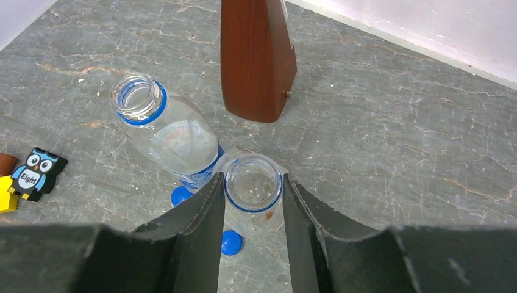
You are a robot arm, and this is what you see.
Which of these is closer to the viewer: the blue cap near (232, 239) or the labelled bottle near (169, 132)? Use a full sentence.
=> Looking at the blue cap near (232, 239) and the labelled bottle near (169, 132), the camera sits closer to the labelled bottle.
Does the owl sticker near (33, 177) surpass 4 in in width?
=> no
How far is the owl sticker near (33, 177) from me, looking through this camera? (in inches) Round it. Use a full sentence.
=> The owl sticker near (33, 177) lies at roughly 14 in from the camera.
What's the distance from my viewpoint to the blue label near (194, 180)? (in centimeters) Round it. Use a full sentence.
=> Looking through the camera, the blue label near (194, 180) is about 24 cm away.
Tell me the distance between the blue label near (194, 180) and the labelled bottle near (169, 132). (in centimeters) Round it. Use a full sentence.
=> The vector from the blue label near (194, 180) to the labelled bottle near (169, 132) has a length of 8 cm.
